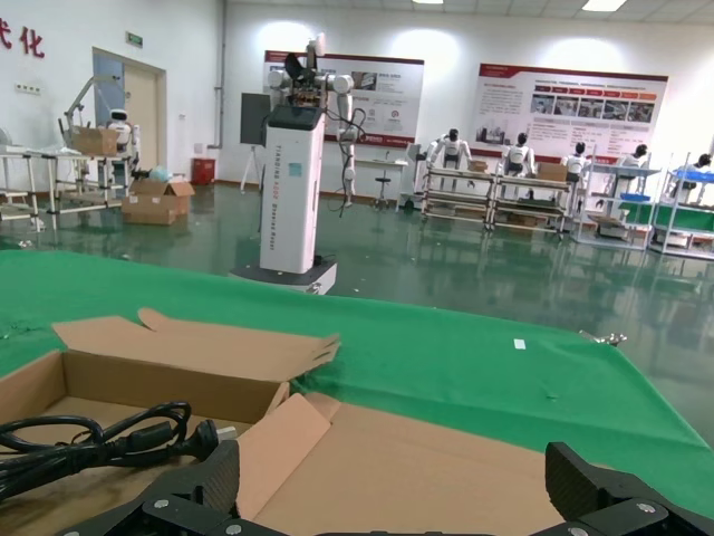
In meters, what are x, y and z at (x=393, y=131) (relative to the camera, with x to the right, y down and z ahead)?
(0.501, -2.063, 6.470)

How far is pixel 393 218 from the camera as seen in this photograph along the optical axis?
5918 millimetres

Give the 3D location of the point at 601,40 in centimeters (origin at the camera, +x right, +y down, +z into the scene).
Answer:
(319.9, -303.2, 570.1)

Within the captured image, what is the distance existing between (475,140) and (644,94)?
2209 millimetres

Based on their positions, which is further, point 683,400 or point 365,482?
point 683,400

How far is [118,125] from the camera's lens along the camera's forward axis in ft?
16.455

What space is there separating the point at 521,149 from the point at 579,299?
288.2 centimetres

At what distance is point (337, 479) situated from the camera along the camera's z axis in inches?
14.39

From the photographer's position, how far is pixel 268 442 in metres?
0.348

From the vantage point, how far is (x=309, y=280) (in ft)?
8.451

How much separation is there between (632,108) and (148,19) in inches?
257.61

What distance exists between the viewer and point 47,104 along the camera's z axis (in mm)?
4840

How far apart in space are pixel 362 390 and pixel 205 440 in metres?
0.200

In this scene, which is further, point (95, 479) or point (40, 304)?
point (40, 304)

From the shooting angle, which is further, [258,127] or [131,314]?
[258,127]

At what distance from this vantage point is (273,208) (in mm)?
2559

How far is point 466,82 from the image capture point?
242.33 inches
